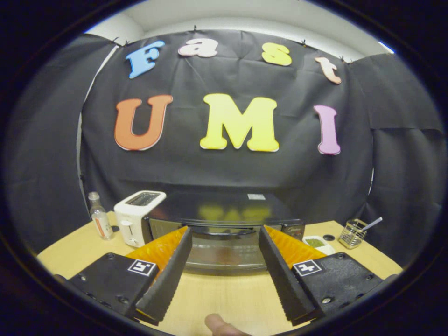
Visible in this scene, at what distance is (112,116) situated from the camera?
1.924ft

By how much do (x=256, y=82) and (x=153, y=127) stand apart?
55.5 cm

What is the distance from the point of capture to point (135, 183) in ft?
1.988

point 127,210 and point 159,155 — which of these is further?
point 159,155

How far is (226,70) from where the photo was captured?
0.609 meters

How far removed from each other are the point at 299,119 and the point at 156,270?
2.547 feet

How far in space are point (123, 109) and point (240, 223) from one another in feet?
2.636

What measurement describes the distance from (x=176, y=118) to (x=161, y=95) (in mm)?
171

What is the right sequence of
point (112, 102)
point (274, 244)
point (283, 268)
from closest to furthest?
1. point (283, 268)
2. point (274, 244)
3. point (112, 102)

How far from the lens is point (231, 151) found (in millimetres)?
637

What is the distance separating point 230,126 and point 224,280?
64.0cm

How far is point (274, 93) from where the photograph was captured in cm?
62.7

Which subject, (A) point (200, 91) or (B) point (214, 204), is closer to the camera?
(B) point (214, 204)

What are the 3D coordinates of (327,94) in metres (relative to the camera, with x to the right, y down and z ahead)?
(0.595, -0.495, 0.596)

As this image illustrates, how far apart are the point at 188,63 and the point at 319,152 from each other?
2.823 feet

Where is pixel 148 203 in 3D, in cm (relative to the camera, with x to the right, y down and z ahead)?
(-23.3, 12.3, 40.9)

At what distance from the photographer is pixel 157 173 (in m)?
0.615

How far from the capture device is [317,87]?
59.8cm

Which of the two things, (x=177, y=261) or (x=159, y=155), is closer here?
(x=177, y=261)

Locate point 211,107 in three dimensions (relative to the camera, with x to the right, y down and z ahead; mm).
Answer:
(-57, -315, 630)

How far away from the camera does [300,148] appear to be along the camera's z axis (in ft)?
2.049

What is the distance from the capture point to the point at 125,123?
59.6 centimetres

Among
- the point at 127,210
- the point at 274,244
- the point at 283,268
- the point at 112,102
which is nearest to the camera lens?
the point at 283,268
